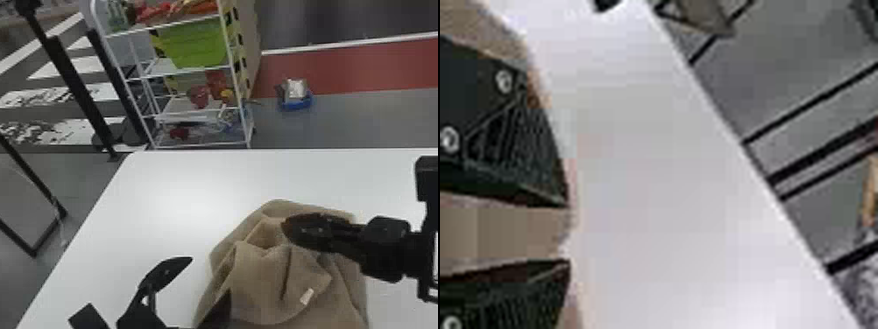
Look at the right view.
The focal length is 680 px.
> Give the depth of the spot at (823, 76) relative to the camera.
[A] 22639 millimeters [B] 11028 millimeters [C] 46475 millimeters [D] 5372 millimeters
D
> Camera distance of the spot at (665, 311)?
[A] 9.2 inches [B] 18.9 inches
B
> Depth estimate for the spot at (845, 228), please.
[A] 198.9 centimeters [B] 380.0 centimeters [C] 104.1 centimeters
B
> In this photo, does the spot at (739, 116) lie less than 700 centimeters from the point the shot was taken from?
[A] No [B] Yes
B
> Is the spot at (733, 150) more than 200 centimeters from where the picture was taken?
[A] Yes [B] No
B
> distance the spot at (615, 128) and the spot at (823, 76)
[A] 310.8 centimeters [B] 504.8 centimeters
B
